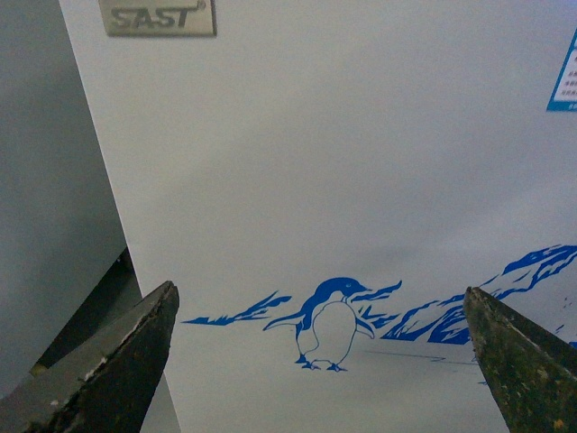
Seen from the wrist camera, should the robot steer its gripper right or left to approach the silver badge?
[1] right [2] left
2
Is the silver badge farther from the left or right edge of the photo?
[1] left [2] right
2
